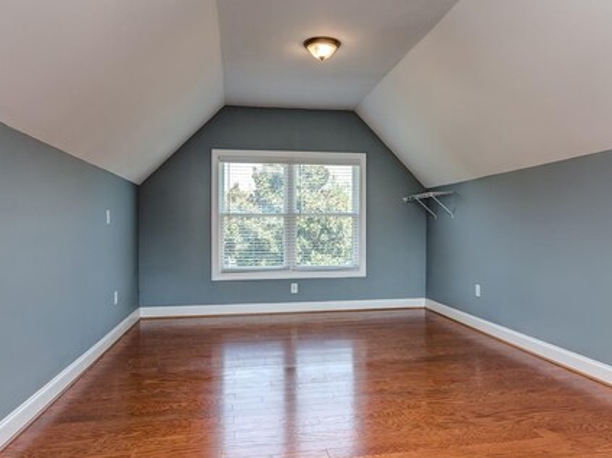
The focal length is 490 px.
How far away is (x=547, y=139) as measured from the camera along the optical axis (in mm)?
3523

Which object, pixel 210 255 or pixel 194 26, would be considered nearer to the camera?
pixel 194 26

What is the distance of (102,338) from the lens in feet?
13.4

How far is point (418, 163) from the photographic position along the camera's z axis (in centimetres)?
565

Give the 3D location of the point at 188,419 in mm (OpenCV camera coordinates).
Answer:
(-634, 1044, 2682)

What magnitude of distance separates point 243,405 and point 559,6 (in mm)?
2776

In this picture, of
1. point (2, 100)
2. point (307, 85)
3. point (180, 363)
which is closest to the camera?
point (2, 100)

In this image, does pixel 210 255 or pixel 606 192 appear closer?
pixel 606 192

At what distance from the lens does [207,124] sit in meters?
5.69

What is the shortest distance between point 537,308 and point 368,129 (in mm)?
3007

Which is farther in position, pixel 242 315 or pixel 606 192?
pixel 242 315

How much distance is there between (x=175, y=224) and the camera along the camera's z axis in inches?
223

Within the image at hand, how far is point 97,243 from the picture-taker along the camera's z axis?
13.3ft

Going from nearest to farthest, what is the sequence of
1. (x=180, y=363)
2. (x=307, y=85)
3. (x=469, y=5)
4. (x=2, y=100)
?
(x=2, y=100), (x=469, y=5), (x=180, y=363), (x=307, y=85)

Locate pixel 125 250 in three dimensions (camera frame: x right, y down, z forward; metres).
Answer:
(-1.79, 0.22, 4.99)

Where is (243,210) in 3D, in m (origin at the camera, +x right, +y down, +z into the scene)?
(-0.72, -0.21, 5.80)

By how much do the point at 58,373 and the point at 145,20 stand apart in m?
2.18

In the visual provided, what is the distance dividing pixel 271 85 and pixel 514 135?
2.37m

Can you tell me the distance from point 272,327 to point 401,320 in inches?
56.1

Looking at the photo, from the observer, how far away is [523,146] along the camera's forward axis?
12.6ft

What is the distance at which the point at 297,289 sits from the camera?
5.84 metres

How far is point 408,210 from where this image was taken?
605 cm

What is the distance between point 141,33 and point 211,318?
11.4 feet
